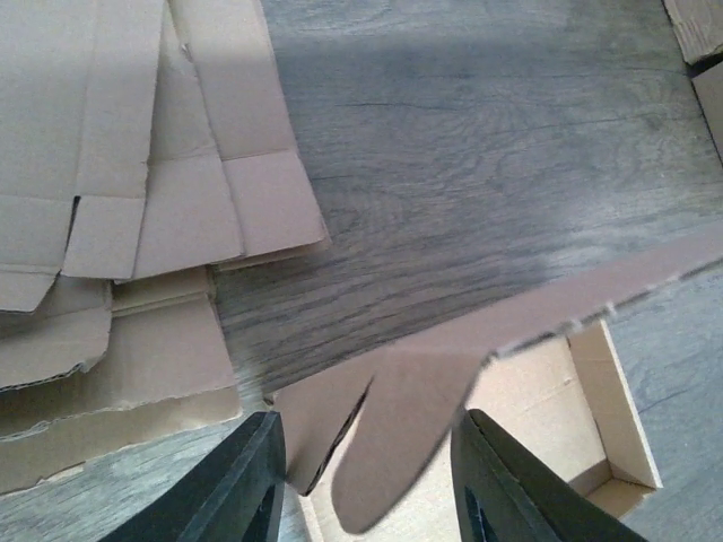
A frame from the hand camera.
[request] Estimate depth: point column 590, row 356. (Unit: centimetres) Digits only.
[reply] 27.9
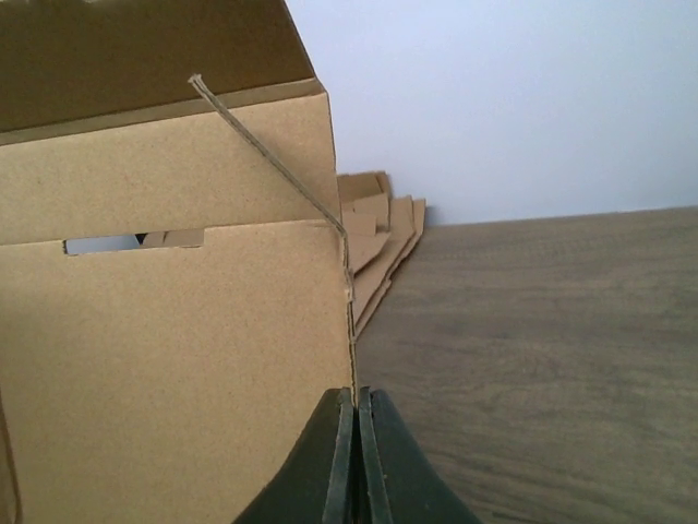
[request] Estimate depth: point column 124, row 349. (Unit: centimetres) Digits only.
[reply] 13.1
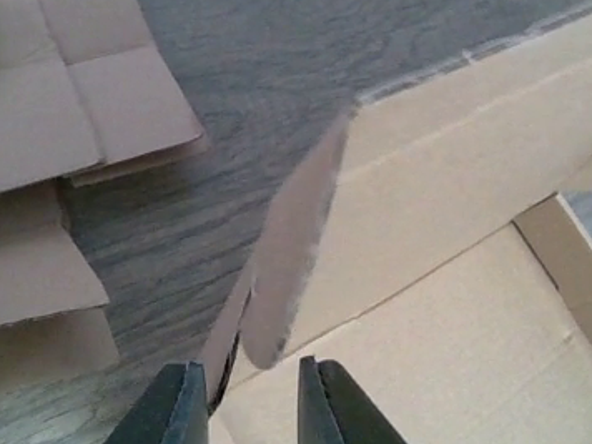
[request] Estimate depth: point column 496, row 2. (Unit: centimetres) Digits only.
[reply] 38.1
